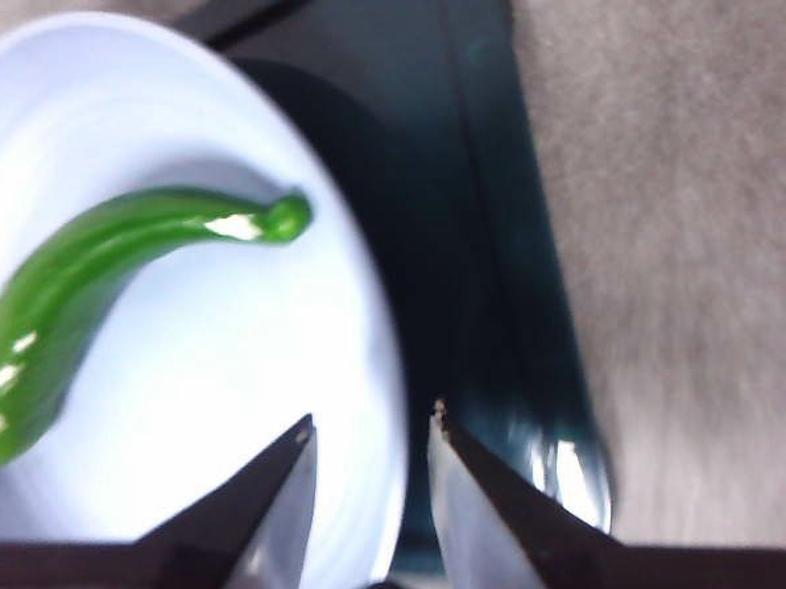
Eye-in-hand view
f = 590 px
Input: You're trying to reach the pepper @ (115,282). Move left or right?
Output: left
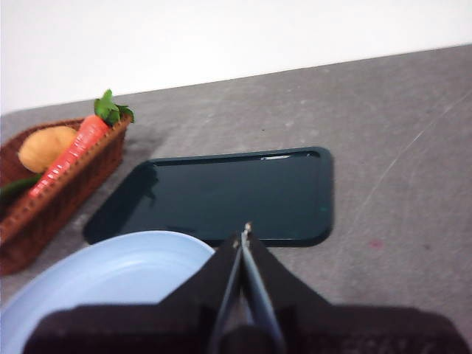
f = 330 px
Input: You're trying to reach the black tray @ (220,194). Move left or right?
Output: left
